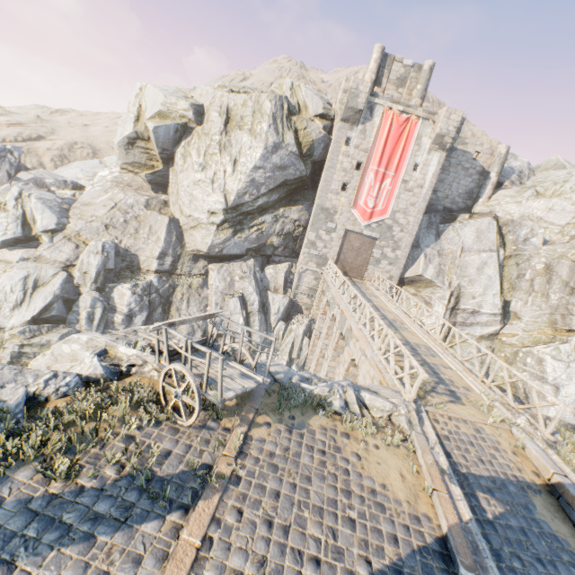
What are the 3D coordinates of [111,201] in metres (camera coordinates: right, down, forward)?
(-15.42, -7.53, 25.23)

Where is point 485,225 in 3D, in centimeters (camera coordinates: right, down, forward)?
(1737, -540, 2520)

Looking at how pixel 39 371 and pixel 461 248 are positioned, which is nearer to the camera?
pixel 39 371

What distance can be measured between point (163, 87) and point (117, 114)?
52.7 m

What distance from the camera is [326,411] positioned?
7.20 metres

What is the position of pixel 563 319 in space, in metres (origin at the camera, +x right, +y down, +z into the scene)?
(19.52, 2.25, 20.31)

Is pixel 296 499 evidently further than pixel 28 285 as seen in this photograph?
No

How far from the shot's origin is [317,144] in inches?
974

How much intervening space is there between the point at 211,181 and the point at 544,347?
27890 mm

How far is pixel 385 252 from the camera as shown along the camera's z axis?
25391 millimetres

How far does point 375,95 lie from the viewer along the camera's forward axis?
22.1 metres

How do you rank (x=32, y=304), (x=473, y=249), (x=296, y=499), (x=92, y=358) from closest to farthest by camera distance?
1. (x=296, y=499)
2. (x=92, y=358)
3. (x=32, y=304)
4. (x=473, y=249)

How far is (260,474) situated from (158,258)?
868 inches

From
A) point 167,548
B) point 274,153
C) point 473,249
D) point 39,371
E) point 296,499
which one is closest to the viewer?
point 167,548

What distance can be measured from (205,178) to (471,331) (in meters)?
25.5

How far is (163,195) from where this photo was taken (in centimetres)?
2717

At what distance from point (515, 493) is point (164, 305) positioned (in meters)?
22.6

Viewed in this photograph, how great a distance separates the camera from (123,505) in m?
4.07

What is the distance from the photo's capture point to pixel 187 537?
3857 millimetres

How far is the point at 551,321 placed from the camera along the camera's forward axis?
21000 millimetres

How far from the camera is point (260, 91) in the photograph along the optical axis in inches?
1125

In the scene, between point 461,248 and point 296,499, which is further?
point 461,248

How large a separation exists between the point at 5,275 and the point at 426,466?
2682 cm
